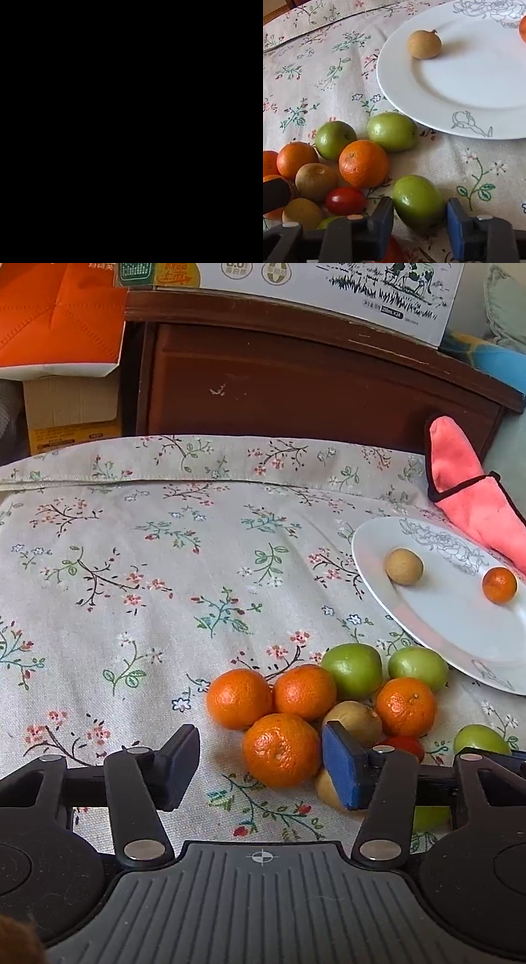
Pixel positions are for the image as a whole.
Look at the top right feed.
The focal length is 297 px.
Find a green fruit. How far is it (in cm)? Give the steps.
Location: (418, 202)
Edges: (400, 177), (435, 226)
Apparent size = sqrt((435 - 400)^2 + (226 - 177)^2) = 60 px
Physical size ≈ 3.4 cm
Depth = focal length * physical size / apparent size = 297 * 3.4 / 60 = 16.8 cm
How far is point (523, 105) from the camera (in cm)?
20.3
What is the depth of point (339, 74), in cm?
28.7
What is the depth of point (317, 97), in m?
0.280
